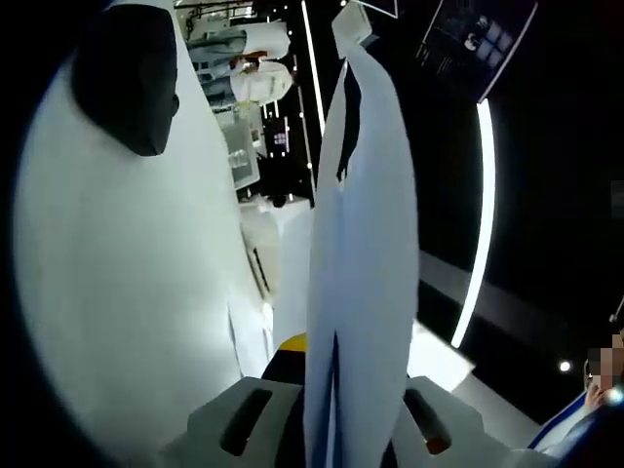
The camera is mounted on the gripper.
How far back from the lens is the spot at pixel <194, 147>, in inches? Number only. 8.9
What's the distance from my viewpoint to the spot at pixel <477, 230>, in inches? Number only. 71.9
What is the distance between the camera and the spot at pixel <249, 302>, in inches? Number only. 16.3
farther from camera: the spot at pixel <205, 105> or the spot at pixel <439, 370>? spot at pixel <439, 370>
